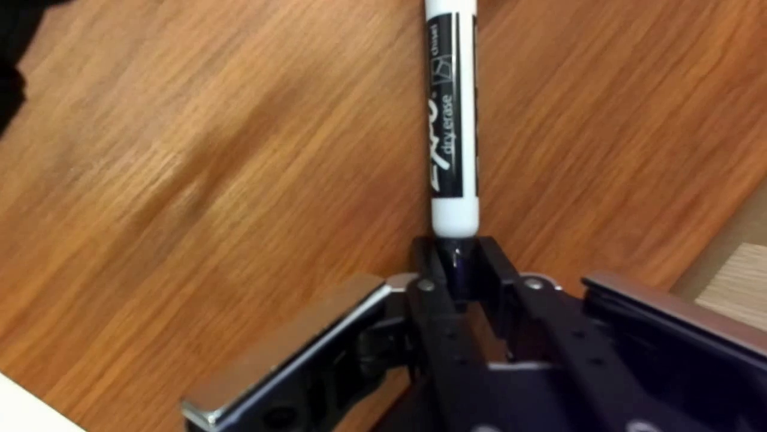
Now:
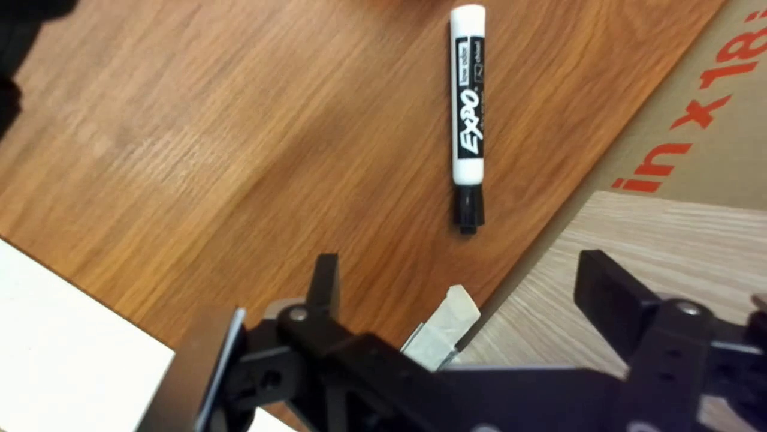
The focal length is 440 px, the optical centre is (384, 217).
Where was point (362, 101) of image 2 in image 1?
[409, 111]
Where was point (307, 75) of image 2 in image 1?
[330, 73]
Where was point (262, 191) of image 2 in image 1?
[261, 237]
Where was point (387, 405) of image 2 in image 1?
on the gripper
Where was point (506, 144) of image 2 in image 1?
[612, 175]
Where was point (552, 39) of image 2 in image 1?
[682, 26]
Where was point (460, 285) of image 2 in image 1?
hidden
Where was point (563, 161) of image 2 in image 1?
[695, 200]
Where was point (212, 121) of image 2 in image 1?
[193, 136]
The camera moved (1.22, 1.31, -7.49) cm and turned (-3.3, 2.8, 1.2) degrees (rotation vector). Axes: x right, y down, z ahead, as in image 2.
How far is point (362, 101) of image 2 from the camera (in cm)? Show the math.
Same point in image 1: (409, 111)
Lens distortion: small
Corrected for the turn = (409, 111) rotated by (3.3, -2.8, -1.2) degrees = (385, 84)
Parallax in x = 385 - 362 = 23 px
Pixels from centre = 385 - 384 = 1 px
Depth = (focal length * move right - pixels from centre * move ahead) / parallax = (440 * 1.22 - 1 * (-7.49)) / 23 = (536.8 - (-7.49)) / 23 = 544.29 / 23 = 23.7 cm
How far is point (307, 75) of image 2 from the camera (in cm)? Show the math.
Same point in image 1: (330, 73)
Lens distortion: small
Corrected for the turn = (330, 73) rotated by (3.3, -2.8, -1.2) degrees = (303, 45)
Parallax in y = 45 - 75 = -30 px
Pixels from centre = 45 - 217 = -172 px
Depth = (focal length * move down - pixels from centre * move ahead) / parallax = (440 * 1.31 - (-172) * (-7.49)) / (-30) = (576.4 - 1288.28) / (-30) = -711.88 / (-30) = 23.7 cm
